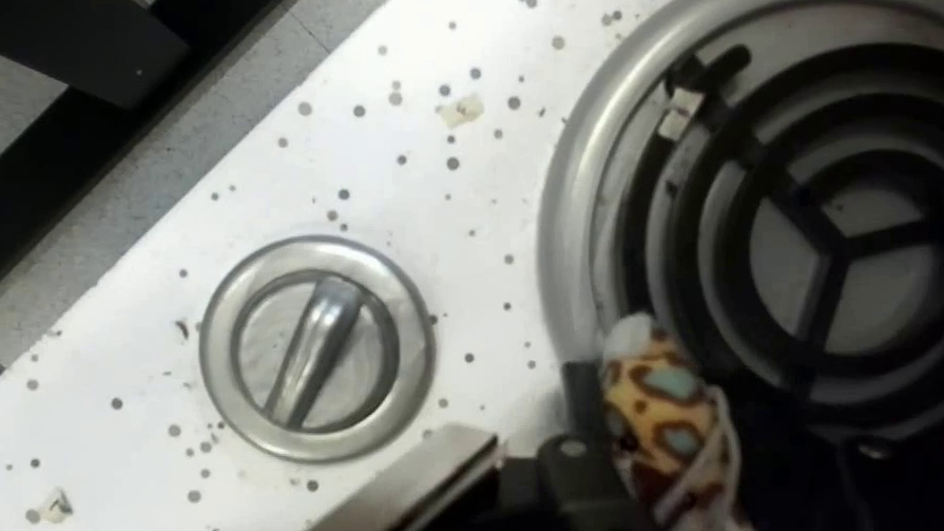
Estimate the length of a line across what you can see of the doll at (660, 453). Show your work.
Real size ≈ 2.1 cm
Edge pixels: (616, 463), (737, 436)
Apparent size = sqrt((737 - 616)^2 + (463 - 436)^2) = 124 px
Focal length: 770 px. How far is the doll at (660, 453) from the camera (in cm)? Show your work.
Distance = focal length * real size / apparent size = 770 * 2.1 / 124 = 13.0 cm
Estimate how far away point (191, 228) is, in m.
0.18
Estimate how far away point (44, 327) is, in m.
0.75
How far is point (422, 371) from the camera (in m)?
0.18
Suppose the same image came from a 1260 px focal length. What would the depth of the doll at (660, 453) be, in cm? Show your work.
Distance = focal length * real size / apparent size = 1260 * 2.1 / 124 = 21.3 cm
